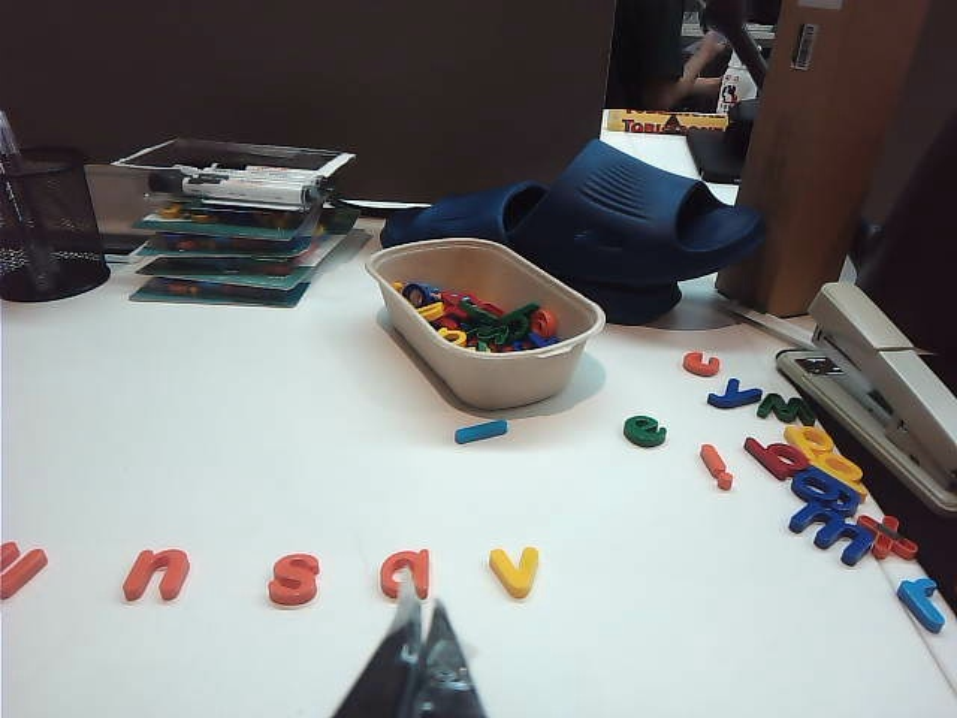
**Question:** How far must I translate sideways so my jaws align with the a-like letter at pixel x=405, y=572 in cm? Digits only. Use signs: + is right.
**Answer:** -3

**Question:** Please report the left/right offset of the stapler at pixel x=882, y=376 from the gripper. Report lengths in cm. Digits only. Use signs: + is right.
**Answer:** 23

**Question:** How far forward, along the gripper's axis, is the a-like letter at pixel x=405, y=572 from the tips of the jaws in cm? Digits only.
**Answer:** 14

**Question:** Estimate how much forward motion is left before the fingertips draw level with the blue stick at pixel x=479, y=431. Report lengths in cm. Digits only.
**Answer:** 25

**Question:** If we only count the gripper's forward direction, how far is the stapler at pixel x=882, y=376 from the fingertips in cm? Digits only.
**Answer:** 26

